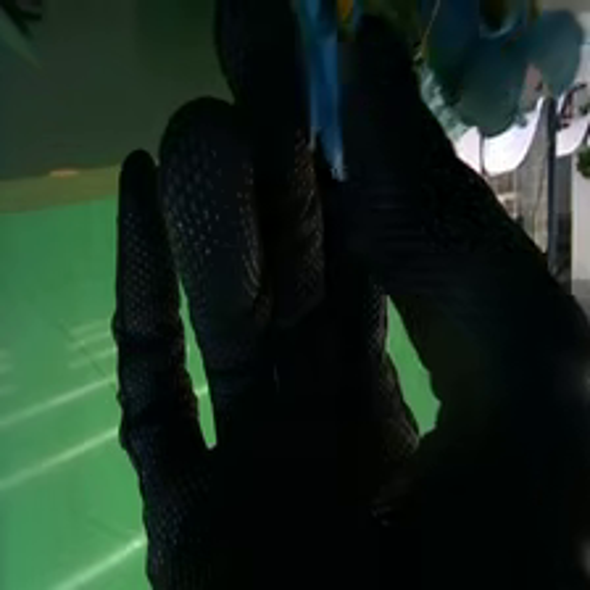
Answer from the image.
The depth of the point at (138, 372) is 4.2in.
